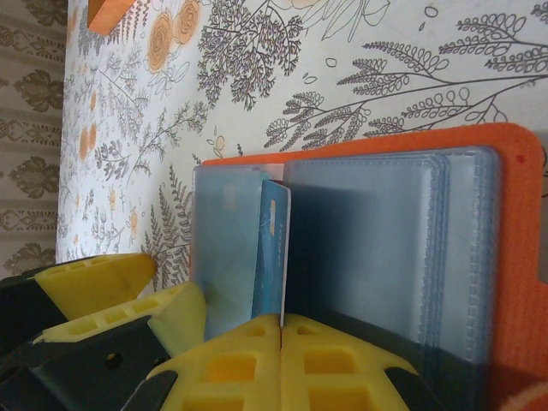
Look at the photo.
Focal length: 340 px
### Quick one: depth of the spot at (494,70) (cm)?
Approx. 7.9 centimeters

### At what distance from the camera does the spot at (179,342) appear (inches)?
Approx. 5.2 inches

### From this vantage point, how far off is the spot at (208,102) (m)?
Approx. 0.178 meters

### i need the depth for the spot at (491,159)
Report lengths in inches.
Approx. 2.4 inches

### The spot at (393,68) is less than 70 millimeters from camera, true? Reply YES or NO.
NO

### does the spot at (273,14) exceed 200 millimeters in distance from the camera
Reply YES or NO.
NO

